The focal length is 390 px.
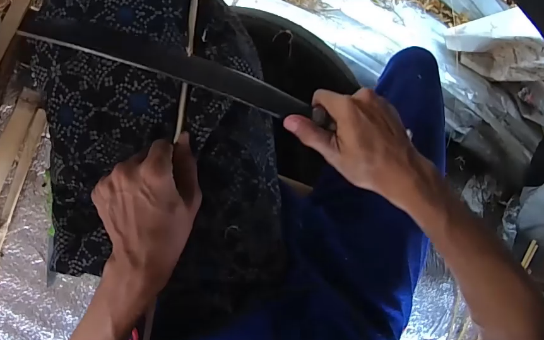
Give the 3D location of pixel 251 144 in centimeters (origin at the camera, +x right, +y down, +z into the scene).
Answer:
(-2.0, -2.4, 36.1)

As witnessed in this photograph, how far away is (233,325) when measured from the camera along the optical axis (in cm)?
33.8

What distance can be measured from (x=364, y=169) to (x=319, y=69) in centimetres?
34.6

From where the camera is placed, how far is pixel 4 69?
39.1 cm

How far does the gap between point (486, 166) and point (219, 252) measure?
105.9 centimetres

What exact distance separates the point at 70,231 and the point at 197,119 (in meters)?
0.160

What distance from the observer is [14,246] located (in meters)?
0.465

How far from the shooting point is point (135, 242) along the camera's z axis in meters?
0.291

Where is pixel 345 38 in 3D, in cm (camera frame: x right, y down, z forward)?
(19.8, -31.6, 92.2)

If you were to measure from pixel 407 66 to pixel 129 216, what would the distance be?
44.7 cm

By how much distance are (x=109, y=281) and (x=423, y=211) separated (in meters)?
0.281

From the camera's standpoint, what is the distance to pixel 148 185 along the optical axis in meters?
0.284

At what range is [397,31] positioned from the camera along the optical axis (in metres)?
1.023

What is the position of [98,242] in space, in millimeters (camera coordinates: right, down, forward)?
(-154, 70, 326)

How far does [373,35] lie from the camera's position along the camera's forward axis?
3.206 ft

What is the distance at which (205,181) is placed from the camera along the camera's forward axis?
335 millimetres

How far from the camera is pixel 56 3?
29.6cm
